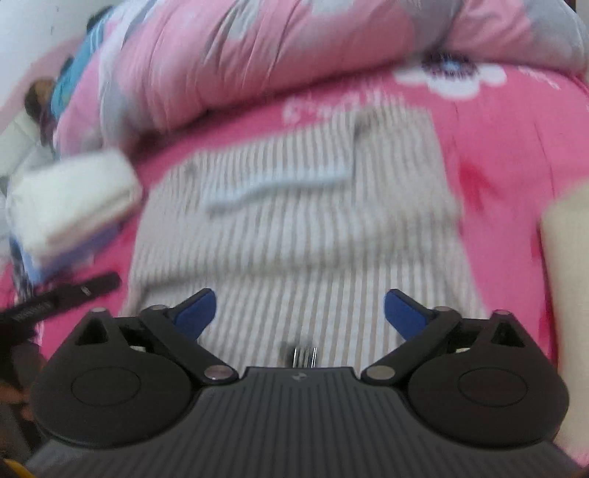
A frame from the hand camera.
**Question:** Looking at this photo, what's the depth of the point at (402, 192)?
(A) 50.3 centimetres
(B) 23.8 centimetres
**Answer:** B

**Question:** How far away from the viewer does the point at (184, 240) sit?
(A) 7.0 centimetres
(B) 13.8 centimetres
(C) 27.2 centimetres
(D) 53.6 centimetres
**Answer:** C

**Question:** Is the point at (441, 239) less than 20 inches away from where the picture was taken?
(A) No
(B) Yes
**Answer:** B

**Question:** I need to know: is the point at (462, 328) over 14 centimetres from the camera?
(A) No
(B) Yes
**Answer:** A

